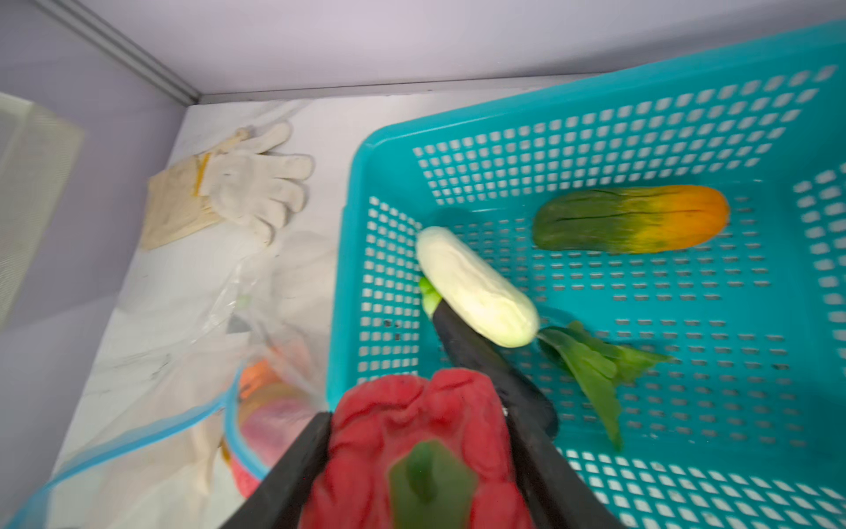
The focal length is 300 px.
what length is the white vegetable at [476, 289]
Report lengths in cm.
12 cm

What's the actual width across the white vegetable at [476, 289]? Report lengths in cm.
5 cm

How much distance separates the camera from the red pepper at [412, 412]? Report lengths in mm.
81 mm

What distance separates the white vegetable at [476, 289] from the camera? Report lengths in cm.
24 cm

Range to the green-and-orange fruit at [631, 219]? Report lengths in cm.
22 cm

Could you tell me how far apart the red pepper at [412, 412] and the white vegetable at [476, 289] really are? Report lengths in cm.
17 cm

